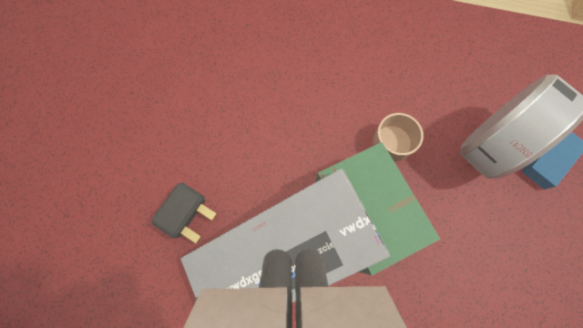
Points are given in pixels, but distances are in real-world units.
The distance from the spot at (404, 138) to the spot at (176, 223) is 21 centimeters.
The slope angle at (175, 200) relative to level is 0°.
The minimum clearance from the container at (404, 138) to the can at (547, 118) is 3 centimeters.
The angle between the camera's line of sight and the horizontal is 74°.
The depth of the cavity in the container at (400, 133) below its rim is 2 centimeters.
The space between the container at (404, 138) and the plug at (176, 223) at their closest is 15 centimeters.
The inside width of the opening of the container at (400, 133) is 3 centimeters.
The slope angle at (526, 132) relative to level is 38°.
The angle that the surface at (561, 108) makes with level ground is 2°.
